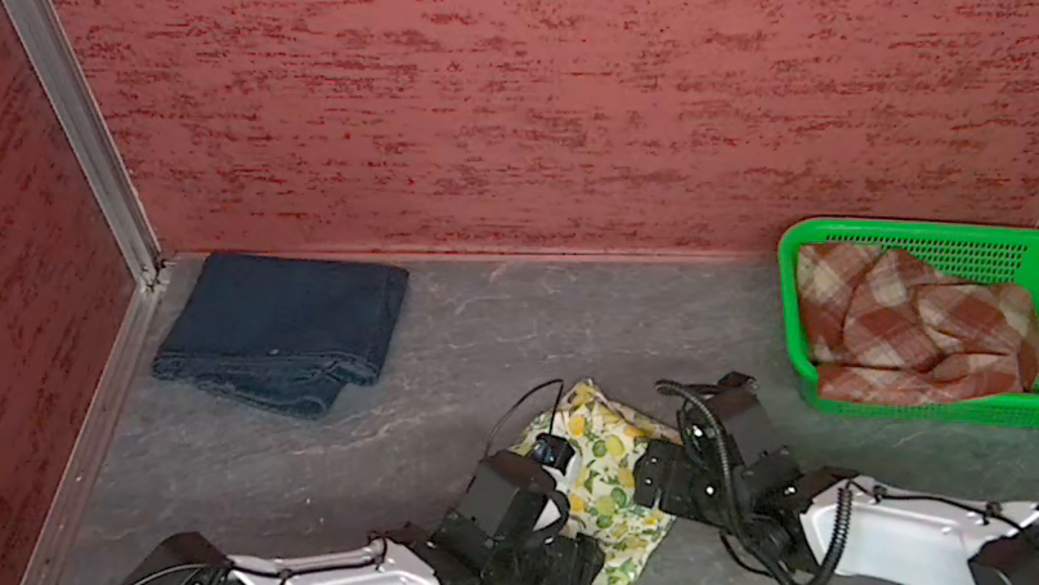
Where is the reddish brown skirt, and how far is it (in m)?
(878, 327), 1.112 m
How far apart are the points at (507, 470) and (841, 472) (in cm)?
25.8
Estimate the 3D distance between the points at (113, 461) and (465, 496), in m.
0.510
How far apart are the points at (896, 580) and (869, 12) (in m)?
0.635
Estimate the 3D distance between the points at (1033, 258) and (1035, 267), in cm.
1.3
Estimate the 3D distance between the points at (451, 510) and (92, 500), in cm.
51.4
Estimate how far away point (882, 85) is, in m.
1.068
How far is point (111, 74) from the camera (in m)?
1.056
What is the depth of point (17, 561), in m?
0.997
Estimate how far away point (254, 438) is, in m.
1.060
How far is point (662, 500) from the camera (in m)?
0.888
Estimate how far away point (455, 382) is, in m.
1.117
